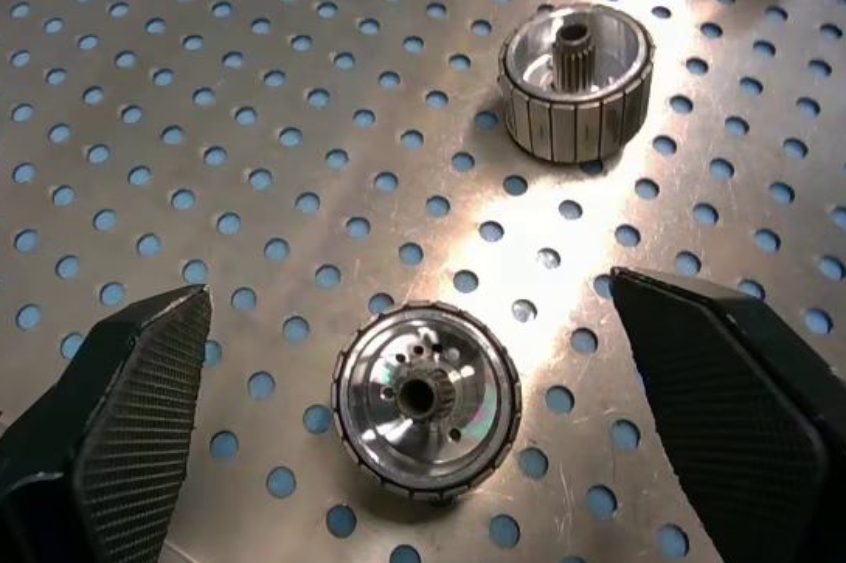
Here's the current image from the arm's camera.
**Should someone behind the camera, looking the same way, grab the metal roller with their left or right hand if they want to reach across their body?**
Left

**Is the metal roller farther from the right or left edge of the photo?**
Left

